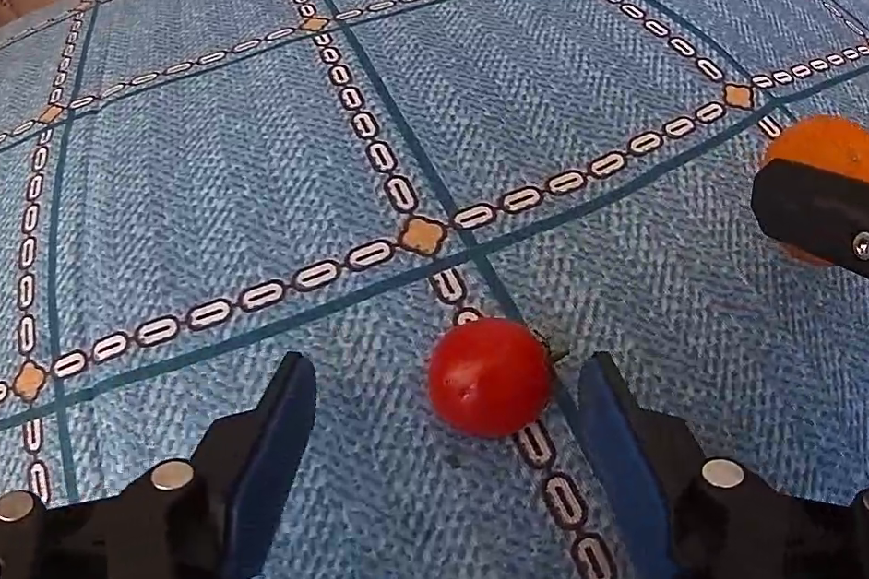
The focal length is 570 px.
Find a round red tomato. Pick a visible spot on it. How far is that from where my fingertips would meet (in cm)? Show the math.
Where the fingertips would meet: pixel (442, 370), depth ≈ 13.1 cm
Round red tomato: pixel (487, 369), depth ≈ 11.2 cm
Forward = object depth - fingertip depth = 11.2 - 13.1 = -1.9 cm
Right of the fingertips ≈ 0.9 cm
Down from the fingertips ≈ -0.5 cm
Straight-line distance = sqrt(forward^2 + right^2 + down^2) = sqrt((-1.9)^2 + 0.9^2 + (-0.5)^2) = 2.2 cm
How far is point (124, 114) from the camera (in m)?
0.197
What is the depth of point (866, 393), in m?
0.118
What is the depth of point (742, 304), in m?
0.138
